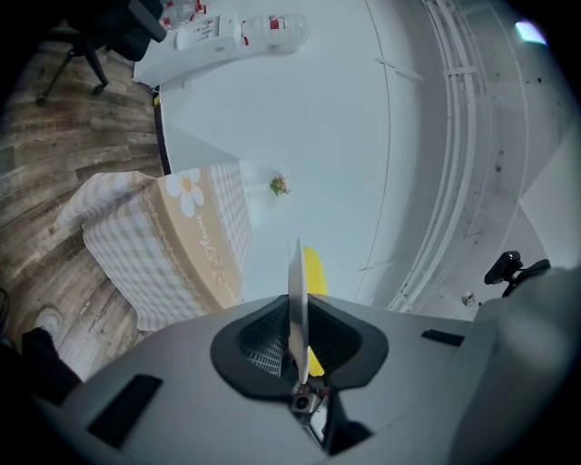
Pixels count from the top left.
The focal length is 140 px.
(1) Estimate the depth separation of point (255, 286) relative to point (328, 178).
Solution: Roughly 344 millimetres farther from the camera.
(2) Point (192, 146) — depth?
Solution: It's roughly 836 millimetres from the lens.
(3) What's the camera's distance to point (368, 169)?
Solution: Around 961 millimetres.
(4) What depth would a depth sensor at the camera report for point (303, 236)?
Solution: The camera is 1169 millimetres from point (303, 236).
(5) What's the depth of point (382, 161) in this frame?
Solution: It's roughly 931 millimetres from the lens.
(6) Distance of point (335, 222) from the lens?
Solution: Estimated at 1130 millimetres.
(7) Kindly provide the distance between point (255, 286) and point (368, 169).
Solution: Roughly 1513 millimetres in a straight line.
